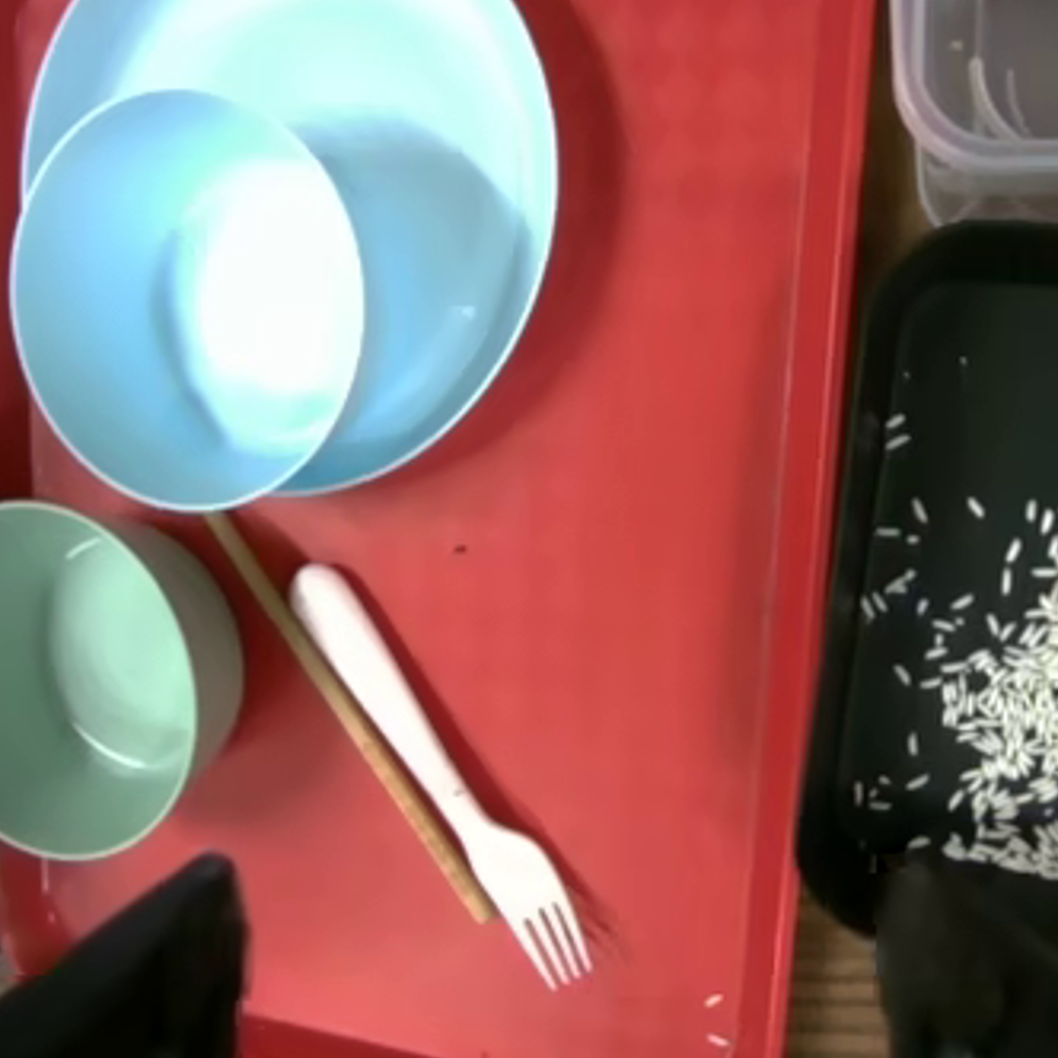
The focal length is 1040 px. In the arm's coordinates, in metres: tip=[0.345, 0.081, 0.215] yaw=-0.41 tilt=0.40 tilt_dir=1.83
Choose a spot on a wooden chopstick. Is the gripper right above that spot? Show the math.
Wooden chopstick: at (269, 597)
Where the gripper would land: (752, 560)
Gap right in the image ~ -0.160 m
Gap up in the image ~ -0.019 m
Image right, in the arm's axes = (cos(yaw), sin(yaw)) = (cos(-0.41), sin(-0.41)) = (0.917, -0.399)
Image up, in the arm's axes = (-sin(yaw), cos(yaw)) = (0.399, 0.917)
Move = gap right * image right + gap up * image up = -0.160 * (0.917, -0.399) + (-0.019) * (0.399, 0.917) = (-0.154, 0.046) m
New position = tip + move = (0.345, 0.081) + (-0.154, 0.046) = (0.191, 0.127) m
Length of the move = sqrt((-0.154)**2 + 0.046**2) = 0.161 m
Lined up (within 0.02 m)? 0.161 >= 0.02, so no
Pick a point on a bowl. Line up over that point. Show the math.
Bowl: at (71, 661)
Where the gripper would land: (752, 560)
Gap right in the image ~ -0.248 m
Gap up in the image ~ -0.050 m
Image right, in the arm's axes = (cos(yaw), sin(yaw)) = (cos(-0.41), sin(-0.41)) = (0.917, -0.399)
Image up, in the arm's axes = (-sin(yaw), cos(yaw)) = (0.399, 0.917)
Move = gap right * image right + gap up * image up = -0.248 * (0.917, -0.399) + (-0.050) * (0.399, 0.917) = (-0.247, 0.053) m
New position = tip + move = (0.345, 0.081) + (-0.247, 0.053) = (0.098, 0.134) m
Length of the move = sqrt((-0.247)**2 + 0.053**2) = 0.253 m
Lined up before moving (within 0.02 m)? 0.253 >= 0.02, so no
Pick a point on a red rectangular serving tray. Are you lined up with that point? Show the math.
Red rectangular serving tray: at (581, 559)
Where the gripper would land: (752, 560)
Gap right in the image ~ -0.053 m
Gap up in the image ~ -0.002 m
Image right, in the arm's axes = (cos(yaw), sin(yaw)) = (cos(-0.41), sin(-0.41)) = (0.917, -0.399)
Image up, in the arm's axes = (-sin(yaw), cos(yaw)) = (0.399, 0.917)
Move = gap right * image right + gap up * image up = -0.053 * (0.917, -0.399) + (-0.002) * (0.399, 0.917) = (-0.049, 0.019) m
New position = tip + move = (0.345, 0.081) + (-0.049, 0.019) = (0.296, 0.100) m
Length of the move = sqrt((-0.049)**2 + 0.019**2) = 0.053 m
Lined up (within 0.02 m)? 0.053 >= 0.02, so no
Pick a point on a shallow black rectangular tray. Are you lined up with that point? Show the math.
Shallow black rectangular tray: at (1021, 403)
Where the gripper would land: (752, 560)
Gap right in the image ~ 0.071 m
Gap up in the image ~ 0.047 m
Image right, in the arm's axes = (cos(yaw), sin(yaw)) = (cos(-0.41), sin(-0.41)) = (0.917, -0.399)
Image up, in the arm's axes = (-sin(yaw), cos(yaw)) = (0.399, 0.917)
Move = gap right * image right + gap up * image up = 0.071 * (0.917, -0.399) + 0.047 * (0.399, 0.917) = (0.084, 0.015) m
New position = tip + move = (0.345, 0.081) + (0.084, 0.015) = (0.429, 0.096) m
Length of the move = sqrt(0.084**2 + 0.015**2) = 0.085 m
Lined up (within 0.02 m)? 0.085 >= 0.02, so no
